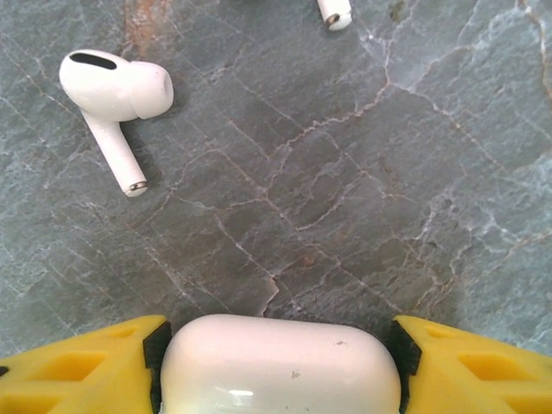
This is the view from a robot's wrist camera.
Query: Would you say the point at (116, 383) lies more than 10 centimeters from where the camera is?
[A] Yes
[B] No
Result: B
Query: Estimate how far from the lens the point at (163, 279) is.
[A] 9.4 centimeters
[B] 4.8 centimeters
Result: A
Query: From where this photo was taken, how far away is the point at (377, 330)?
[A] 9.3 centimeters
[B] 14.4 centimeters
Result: A
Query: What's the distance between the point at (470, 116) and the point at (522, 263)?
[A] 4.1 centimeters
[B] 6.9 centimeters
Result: A
